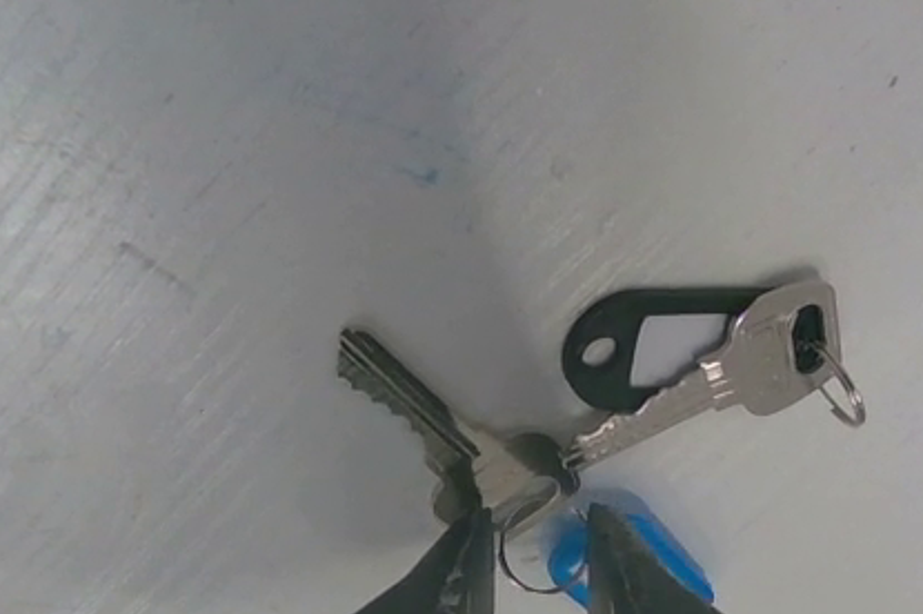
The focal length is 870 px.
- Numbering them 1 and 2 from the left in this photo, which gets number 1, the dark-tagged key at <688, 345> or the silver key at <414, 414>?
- The silver key.
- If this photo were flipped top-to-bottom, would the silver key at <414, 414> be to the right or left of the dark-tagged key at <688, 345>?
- Left.
